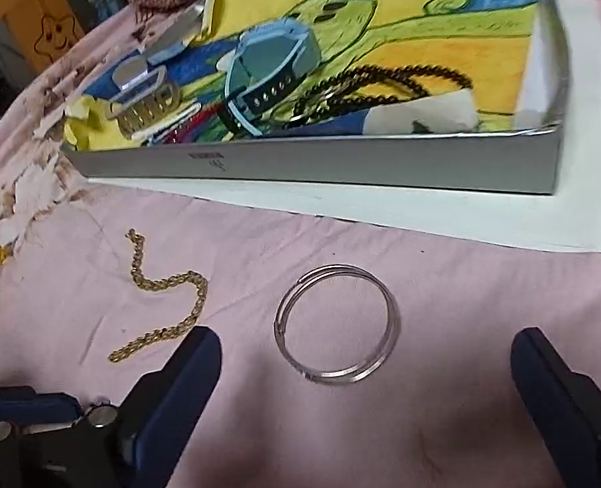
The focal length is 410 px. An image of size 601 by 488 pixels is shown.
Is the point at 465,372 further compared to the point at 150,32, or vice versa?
the point at 150,32

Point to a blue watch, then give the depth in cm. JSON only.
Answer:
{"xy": [274, 58], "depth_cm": 24.5}

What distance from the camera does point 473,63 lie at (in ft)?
0.68

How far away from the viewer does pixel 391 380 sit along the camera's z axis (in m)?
0.13

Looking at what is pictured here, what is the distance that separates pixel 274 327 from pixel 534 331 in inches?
3.75

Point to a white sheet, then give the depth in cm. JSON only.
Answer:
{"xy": [572, 198], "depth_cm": 13.6}

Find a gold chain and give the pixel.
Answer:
(201,292)

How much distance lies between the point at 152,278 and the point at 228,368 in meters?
0.08

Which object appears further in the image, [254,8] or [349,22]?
[254,8]

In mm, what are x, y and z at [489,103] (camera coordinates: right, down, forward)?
(93, -70, 180)

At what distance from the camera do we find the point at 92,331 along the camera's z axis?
19.7 cm

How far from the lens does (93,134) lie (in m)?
0.32

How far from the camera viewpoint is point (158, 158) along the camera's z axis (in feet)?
0.75

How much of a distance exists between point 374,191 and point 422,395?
0.09 m

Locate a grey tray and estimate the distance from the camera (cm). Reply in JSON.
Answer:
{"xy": [373, 172], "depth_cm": 17.1}

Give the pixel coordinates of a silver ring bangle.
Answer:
[337, 324]

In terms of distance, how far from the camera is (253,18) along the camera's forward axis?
36.9 centimetres

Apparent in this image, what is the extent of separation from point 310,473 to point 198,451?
46 mm

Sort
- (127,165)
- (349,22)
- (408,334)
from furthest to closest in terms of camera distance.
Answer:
(349,22) > (127,165) > (408,334)

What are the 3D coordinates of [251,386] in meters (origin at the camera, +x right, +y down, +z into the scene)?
(-0.019, 0.053, 0.145)

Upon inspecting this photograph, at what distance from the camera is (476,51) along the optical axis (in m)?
0.21

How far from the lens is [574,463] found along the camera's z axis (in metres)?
0.06
